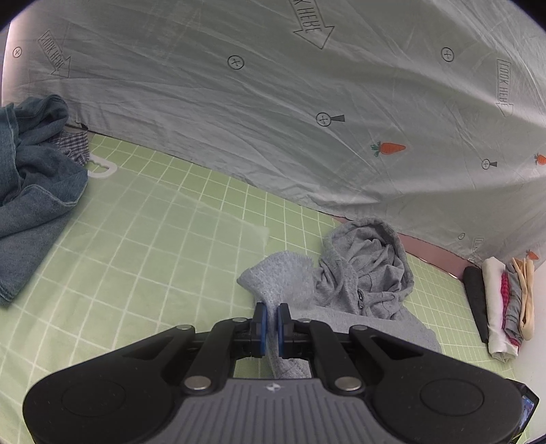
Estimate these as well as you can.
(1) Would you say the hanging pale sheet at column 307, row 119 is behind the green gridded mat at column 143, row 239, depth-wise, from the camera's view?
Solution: yes
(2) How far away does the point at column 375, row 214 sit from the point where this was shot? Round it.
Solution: ~22 inches
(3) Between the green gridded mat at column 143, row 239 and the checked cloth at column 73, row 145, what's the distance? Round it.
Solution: ~10 inches
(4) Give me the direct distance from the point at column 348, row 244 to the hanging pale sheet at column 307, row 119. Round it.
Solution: ~10 inches
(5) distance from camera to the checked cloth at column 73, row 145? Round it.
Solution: ~13 inches
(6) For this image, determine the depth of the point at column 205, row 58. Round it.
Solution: ~13 inches
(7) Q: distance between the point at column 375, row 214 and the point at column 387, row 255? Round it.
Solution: ~5 inches
